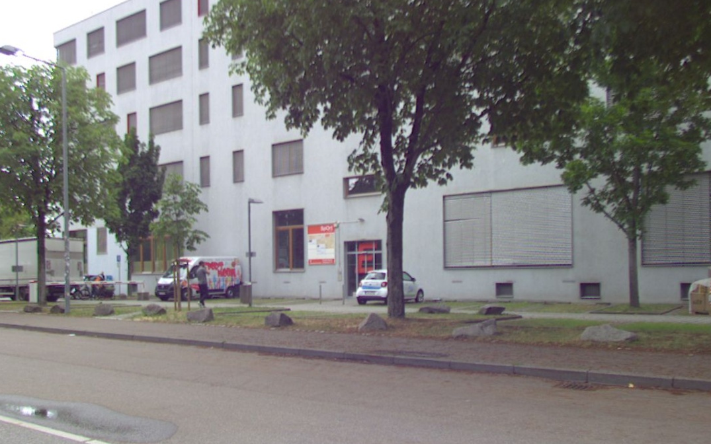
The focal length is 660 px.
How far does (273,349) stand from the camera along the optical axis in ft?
40.3

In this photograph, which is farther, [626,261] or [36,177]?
[626,261]

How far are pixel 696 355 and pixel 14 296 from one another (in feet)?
117

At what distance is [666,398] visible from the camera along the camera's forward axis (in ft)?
25.9

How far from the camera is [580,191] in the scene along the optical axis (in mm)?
29061

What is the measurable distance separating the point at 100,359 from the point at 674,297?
22.8 meters

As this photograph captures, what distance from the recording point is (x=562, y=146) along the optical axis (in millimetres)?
25491

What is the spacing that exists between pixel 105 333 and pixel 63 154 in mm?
12679

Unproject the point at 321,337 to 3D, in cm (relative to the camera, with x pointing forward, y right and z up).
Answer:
(1386, -73, -239)

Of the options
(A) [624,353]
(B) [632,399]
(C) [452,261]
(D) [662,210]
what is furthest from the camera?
(C) [452,261]

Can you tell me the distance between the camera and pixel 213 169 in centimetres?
4088

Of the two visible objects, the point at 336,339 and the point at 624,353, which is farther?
the point at 336,339

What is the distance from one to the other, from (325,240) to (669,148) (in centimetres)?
1774

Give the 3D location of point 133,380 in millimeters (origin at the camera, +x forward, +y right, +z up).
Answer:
(9290, -3263, -2264)

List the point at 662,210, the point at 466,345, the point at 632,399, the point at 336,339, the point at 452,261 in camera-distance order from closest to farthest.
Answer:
1. the point at 632,399
2. the point at 466,345
3. the point at 336,339
4. the point at 662,210
5. the point at 452,261

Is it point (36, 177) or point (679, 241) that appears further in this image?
point (679, 241)

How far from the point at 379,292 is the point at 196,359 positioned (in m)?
17.5

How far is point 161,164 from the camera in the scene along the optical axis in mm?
43664

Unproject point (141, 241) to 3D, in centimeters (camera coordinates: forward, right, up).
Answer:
(4470, -1493, -129)

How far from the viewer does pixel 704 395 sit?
317 inches

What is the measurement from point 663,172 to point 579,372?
15.6 meters

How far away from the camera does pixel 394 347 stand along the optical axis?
12242 mm

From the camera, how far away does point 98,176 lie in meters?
26.3
